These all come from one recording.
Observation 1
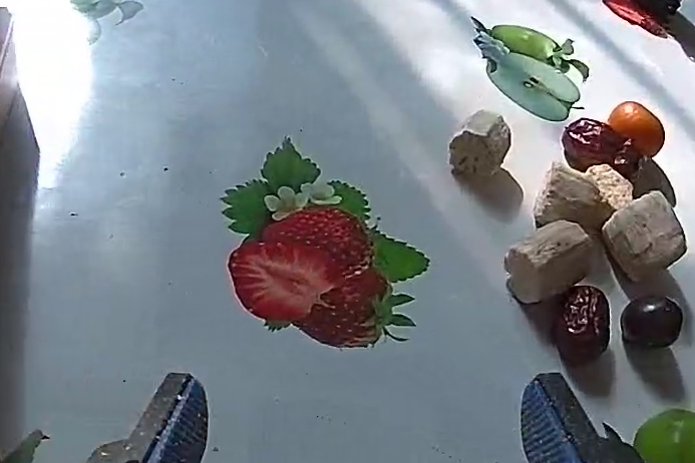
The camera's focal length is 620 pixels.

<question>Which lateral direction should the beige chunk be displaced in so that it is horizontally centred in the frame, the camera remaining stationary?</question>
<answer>left</answer>
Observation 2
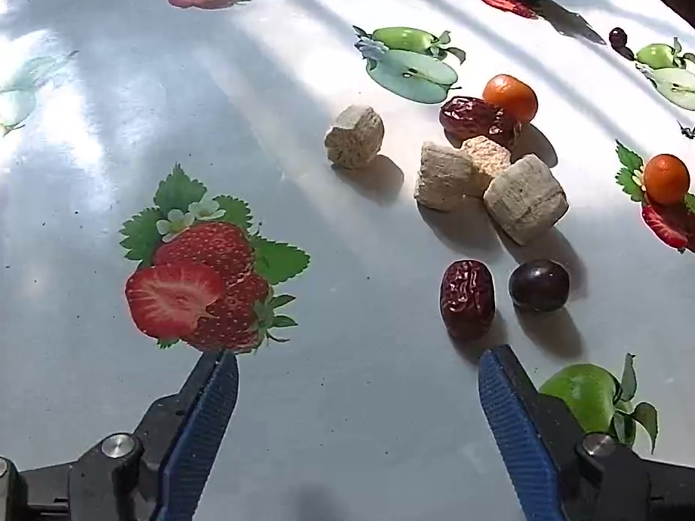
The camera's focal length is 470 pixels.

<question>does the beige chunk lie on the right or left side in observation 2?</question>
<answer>right</answer>
